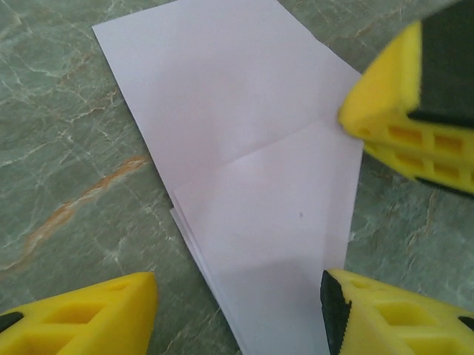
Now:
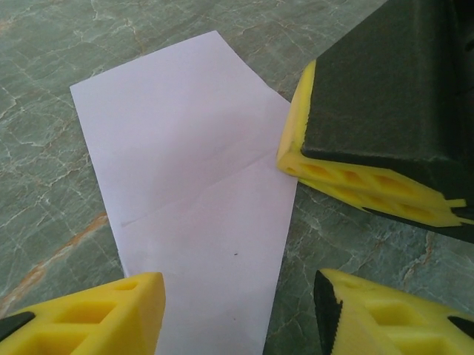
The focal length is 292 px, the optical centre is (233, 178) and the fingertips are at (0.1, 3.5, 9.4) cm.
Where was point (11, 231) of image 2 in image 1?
[30, 166]
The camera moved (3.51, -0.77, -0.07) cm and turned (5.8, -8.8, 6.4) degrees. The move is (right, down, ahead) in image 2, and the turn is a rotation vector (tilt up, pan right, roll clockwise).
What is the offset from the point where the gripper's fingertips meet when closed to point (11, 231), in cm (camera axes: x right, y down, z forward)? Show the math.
Same point in image 1: (30, 166)
Lens distortion: small
With the camera's turn undone = (30, 166) rotated by (-5.8, 8.8, -6.4) degrees = (91, 214)
Parallax in x = 91 - 11 = 80 px
Pixels from centre = 91 - 233 = -142 px
Depth = (focal length * move right - pixels from centre * move ahead) / parallax = (292 * 3.51 - (-142) * (-0.07)) / 80 = (1024.92 - 9.94) / 80 = 1014.98 / 80 = 12.7 cm
Right of the camera = (x - centre x) * depth / focal length = (11 - 233) * 12.7 / 292 = -9.7 cm
Down from the camera = (y - centre y) * depth / focal length = (231 - 178) * 12.7 / 292 = 2.3 cm
From the fingertips = (right, down, depth) - fingertips = (-9.7, 2.3, 12.7) - (0.1, 3.5, 9.4) = (-9.8, -1.2, 3.3) cm
Is that point where the fingertips would close? no
